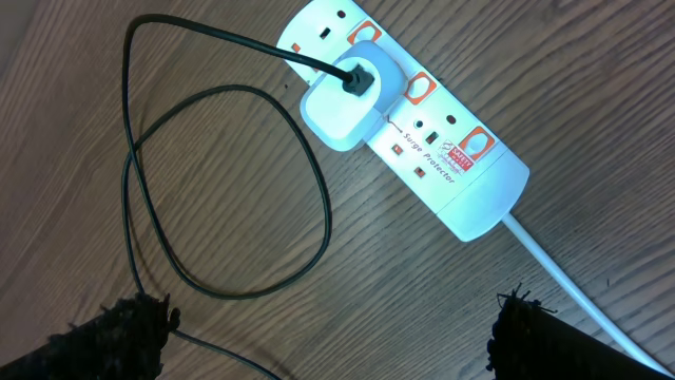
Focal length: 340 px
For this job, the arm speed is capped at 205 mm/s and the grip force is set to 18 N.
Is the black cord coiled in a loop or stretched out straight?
Coiled in a loop
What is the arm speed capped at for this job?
205 mm/s
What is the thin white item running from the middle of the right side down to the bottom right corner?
A white power cord
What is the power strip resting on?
The power strip is resting on a brown wood-grain surface.
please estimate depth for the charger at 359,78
204mm
